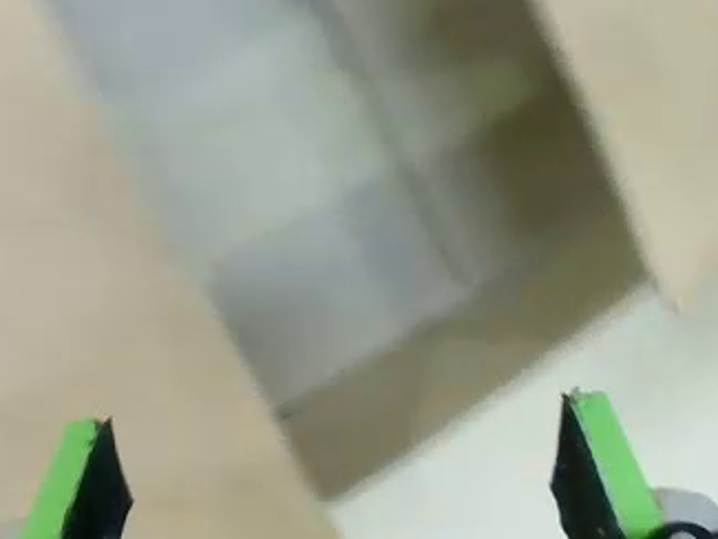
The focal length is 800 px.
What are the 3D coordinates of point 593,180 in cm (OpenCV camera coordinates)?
(12.0, -4.4, 39.6)

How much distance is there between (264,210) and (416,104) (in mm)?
86

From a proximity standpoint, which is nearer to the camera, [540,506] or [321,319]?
[540,506]

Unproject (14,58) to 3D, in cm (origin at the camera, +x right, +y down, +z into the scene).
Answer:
(-7.6, -4.6, 16.1)

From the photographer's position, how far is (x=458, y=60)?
364 mm

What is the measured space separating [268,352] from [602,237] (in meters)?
0.167

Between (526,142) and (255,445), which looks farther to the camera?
(526,142)

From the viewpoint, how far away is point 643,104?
244 millimetres

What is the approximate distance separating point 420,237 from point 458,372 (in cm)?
8.1

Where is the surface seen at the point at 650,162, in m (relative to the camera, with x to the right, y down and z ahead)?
(0.094, -0.032, 0.243)

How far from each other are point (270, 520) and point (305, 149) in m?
0.189

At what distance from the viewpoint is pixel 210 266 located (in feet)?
1.096

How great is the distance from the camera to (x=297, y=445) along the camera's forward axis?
30.9 centimetres

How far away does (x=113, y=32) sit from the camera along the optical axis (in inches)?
12.15

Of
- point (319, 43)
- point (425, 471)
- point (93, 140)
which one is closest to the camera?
point (93, 140)

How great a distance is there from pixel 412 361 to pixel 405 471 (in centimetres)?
7.9

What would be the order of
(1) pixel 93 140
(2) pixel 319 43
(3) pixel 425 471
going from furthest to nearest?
(2) pixel 319 43 → (3) pixel 425 471 → (1) pixel 93 140

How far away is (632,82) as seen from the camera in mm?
241

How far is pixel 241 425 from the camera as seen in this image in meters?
0.186

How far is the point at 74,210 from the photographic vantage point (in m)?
0.172

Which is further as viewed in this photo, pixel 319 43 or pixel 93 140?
pixel 319 43

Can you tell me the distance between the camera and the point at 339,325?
0.357 m

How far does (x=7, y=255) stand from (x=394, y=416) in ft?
0.540
